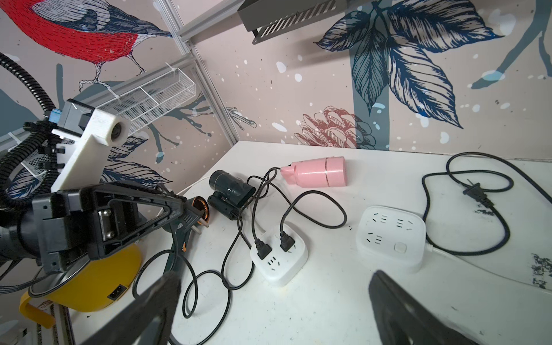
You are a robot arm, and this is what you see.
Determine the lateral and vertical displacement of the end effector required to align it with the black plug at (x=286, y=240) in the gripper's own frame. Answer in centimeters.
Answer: right 2.0 centimeters, down 18.4 centimeters
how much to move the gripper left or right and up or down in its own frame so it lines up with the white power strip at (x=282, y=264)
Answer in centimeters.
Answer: right 1.3 centimeters, down 21.5 centimeters
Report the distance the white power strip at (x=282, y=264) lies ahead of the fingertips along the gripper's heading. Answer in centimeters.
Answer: roughly 18.5 centimeters
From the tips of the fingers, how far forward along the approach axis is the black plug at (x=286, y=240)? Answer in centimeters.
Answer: roughly 20.9 centimeters
